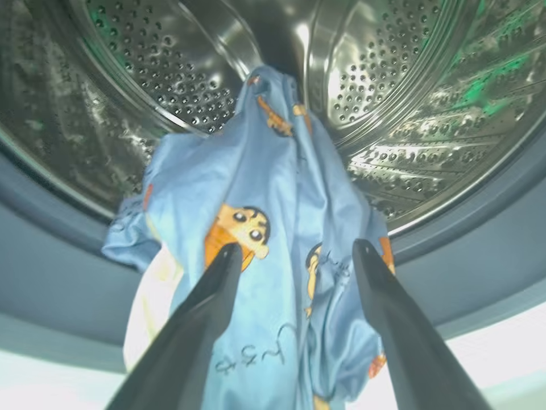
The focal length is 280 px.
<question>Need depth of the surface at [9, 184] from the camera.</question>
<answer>It's 134 millimeters away.</answer>
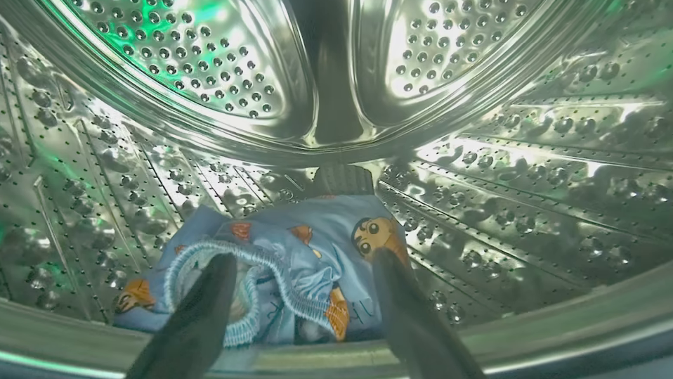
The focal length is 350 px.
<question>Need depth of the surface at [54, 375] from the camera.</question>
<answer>It's 117 millimeters away.</answer>
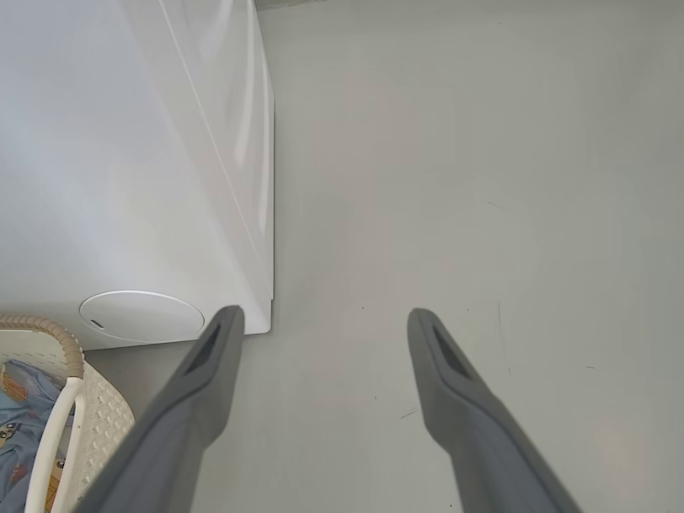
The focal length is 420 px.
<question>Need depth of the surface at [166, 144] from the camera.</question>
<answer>It's 206 millimeters away.</answer>
